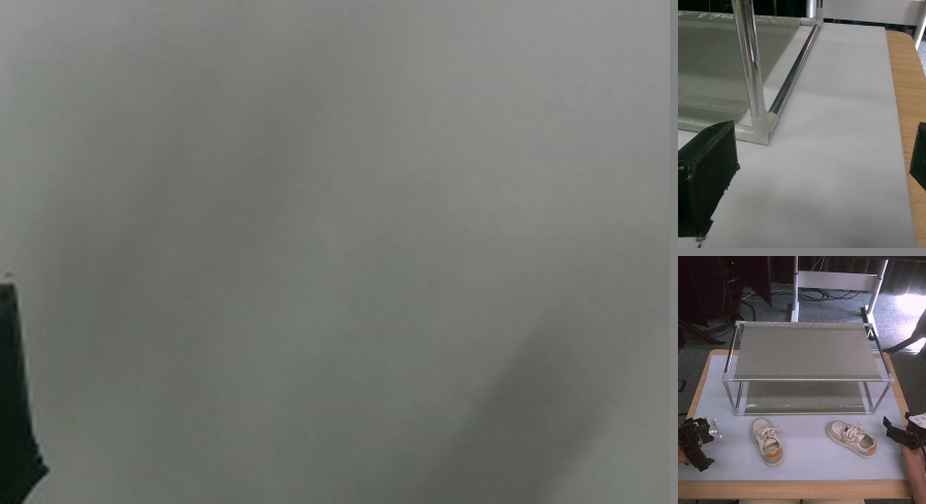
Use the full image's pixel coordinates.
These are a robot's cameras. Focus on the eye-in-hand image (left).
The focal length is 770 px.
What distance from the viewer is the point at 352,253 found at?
140mm

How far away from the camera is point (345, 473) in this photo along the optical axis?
145 mm

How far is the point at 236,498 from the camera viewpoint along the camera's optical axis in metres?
0.149

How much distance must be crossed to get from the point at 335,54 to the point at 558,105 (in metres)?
0.039

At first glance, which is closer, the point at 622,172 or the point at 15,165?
the point at 622,172

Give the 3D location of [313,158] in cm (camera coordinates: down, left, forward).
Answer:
(-1.7, 0.4, 14.0)

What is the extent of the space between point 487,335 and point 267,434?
46 millimetres

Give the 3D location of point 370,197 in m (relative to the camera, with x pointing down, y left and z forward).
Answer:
(-0.010, -0.006, 0.138)

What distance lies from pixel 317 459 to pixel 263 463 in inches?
0.42

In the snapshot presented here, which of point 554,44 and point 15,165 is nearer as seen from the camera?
point 554,44

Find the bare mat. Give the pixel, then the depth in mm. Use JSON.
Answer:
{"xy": [367, 132], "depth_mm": 137}

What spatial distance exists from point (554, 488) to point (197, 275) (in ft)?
0.252

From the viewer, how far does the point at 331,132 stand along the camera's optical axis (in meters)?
0.138

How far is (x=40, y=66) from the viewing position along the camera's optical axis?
0.147 m

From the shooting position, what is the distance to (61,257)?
0.495 ft

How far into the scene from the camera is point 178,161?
0.144m

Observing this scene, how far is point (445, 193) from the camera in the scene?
13.6 centimetres
